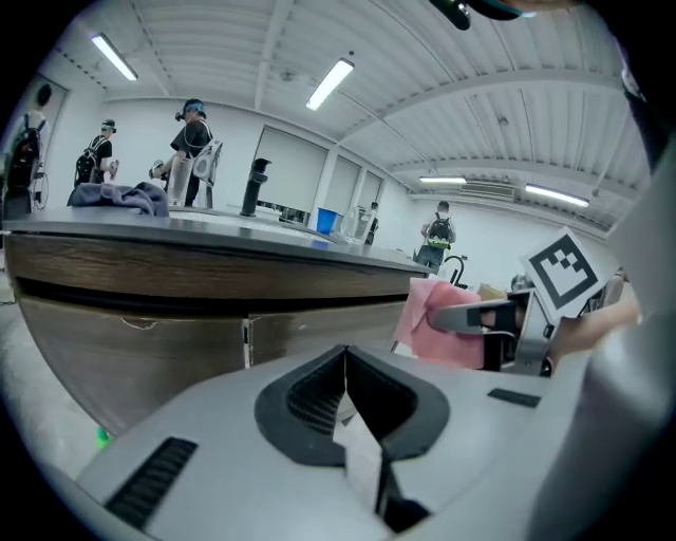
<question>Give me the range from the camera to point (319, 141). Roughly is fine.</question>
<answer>roughly 3.1 m</answer>
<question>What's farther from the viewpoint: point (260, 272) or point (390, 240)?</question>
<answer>point (390, 240)</answer>
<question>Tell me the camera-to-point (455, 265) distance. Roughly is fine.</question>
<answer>roughly 3.9 m</answer>
